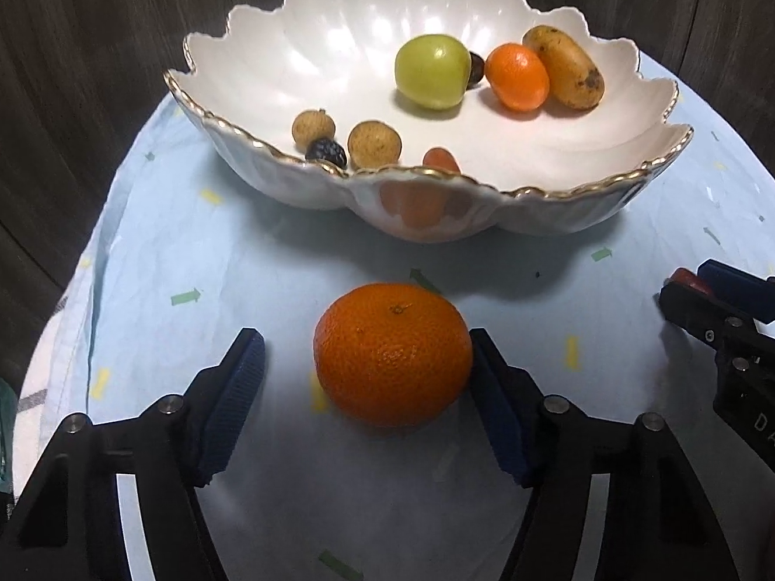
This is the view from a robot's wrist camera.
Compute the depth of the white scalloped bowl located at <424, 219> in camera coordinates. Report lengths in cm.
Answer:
9.8 cm
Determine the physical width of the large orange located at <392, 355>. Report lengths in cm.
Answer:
4.4 cm
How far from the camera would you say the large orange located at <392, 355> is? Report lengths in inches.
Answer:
3.4 in
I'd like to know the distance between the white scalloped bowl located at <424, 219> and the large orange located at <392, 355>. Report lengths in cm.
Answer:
3.8 cm
